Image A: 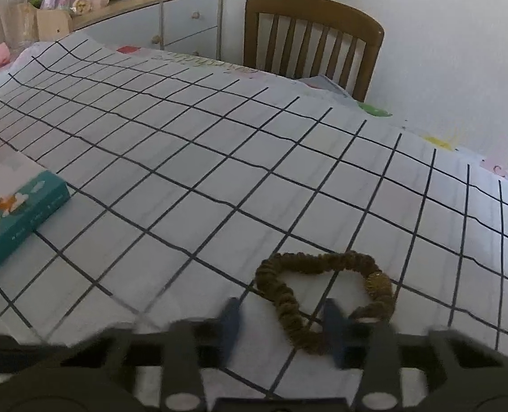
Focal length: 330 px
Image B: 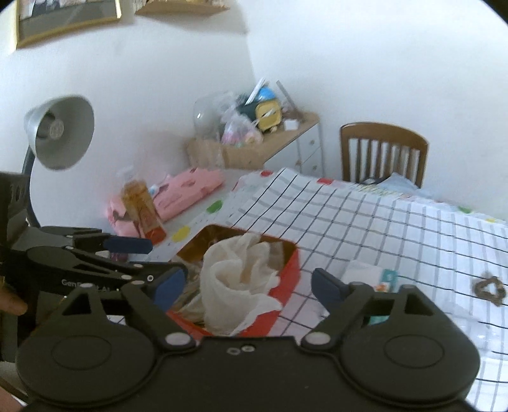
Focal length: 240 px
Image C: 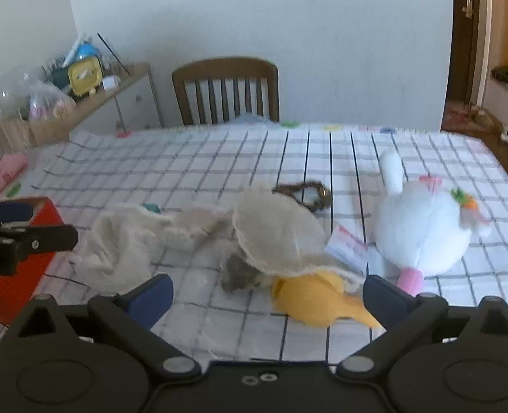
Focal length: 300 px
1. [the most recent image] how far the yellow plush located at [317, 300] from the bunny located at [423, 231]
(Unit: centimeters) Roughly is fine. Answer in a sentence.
The 3D distance between the yellow plush located at [317, 300] and the bunny located at [423, 231] comes to 11 cm.
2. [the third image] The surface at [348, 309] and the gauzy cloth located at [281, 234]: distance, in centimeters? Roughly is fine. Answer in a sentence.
The gauzy cloth located at [281, 234] lies at a distance from the surface at [348, 309] of about 10 cm.
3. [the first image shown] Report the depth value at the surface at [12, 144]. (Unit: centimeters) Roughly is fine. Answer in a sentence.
The camera sees the surface at [12, 144] at a depth of 28 cm.
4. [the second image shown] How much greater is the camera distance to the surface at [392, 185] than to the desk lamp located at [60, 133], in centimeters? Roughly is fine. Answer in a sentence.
The additional distance from the camera to the surface at [392, 185], beyond the desk lamp located at [60, 133], is 53 cm.
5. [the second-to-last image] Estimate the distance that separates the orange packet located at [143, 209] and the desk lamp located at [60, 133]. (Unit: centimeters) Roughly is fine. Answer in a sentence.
Going straight from the orange packet located at [143, 209] to the desk lamp located at [60, 133] covers 25 cm.
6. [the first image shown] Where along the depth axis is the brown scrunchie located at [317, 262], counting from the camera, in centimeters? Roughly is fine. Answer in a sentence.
Seen from the camera, the brown scrunchie located at [317, 262] lies at a depth of 19 cm.
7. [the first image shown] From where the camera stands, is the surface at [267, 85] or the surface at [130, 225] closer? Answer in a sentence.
Of the two, the surface at [267, 85] and the surface at [130, 225], the one nearest the camera is the surface at [130, 225].
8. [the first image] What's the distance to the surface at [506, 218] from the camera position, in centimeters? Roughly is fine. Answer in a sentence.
Relative to the camera, the surface at [506, 218] sits at a depth of 23 cm.
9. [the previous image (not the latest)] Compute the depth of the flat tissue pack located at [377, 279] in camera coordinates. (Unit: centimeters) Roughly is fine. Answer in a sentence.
The flat tissue pack located at [377, 279] is at a depth of 30 cm.
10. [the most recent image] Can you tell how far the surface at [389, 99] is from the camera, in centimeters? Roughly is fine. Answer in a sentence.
The range from the camera to the surface at [389, 99] is 113 cm.
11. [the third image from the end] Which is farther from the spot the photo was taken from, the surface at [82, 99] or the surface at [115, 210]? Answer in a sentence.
Comparing the surface at [82, 99] with the surface at [115, 210], the object at greater depth is the surface at [82, 99].
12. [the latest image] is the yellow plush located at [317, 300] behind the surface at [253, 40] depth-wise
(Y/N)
N.
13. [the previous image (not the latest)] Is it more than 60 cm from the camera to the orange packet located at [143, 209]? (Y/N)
N.
